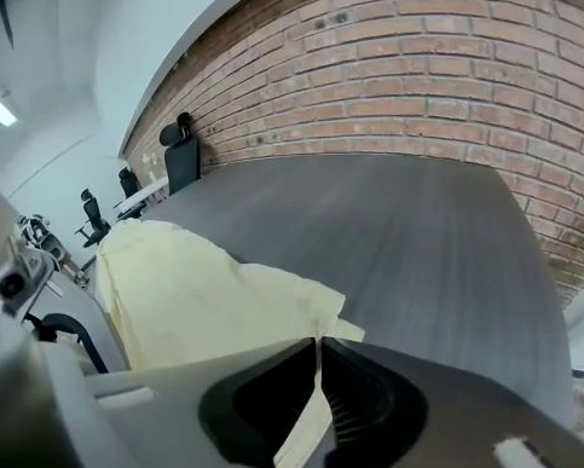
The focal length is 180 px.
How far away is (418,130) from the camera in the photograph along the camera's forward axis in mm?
419

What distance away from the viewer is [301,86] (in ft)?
1.823

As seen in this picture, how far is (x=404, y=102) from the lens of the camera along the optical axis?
15.83 inches

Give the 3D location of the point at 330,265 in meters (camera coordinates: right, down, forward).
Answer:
(0.046, 0.038, 0.214)

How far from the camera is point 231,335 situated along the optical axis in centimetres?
15.6

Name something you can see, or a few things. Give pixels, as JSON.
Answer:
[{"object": "brick wall", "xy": [480, 76]}]

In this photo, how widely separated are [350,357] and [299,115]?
2.474ft

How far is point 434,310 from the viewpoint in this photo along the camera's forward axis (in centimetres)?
12.9

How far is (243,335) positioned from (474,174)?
0.566m

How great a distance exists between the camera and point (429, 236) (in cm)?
20.3

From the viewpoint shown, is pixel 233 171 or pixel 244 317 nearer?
pixel 244 317

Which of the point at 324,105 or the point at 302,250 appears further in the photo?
the point at 324,105

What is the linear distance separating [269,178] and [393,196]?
1.253 feet

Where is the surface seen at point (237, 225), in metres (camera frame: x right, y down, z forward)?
(-0.108, -0.017, 0.363)

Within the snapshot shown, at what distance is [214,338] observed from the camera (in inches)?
6.29

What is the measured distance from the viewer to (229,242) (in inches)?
12.59

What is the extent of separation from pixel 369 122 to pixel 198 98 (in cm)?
95.9

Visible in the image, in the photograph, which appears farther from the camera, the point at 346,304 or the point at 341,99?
the point at 341,99
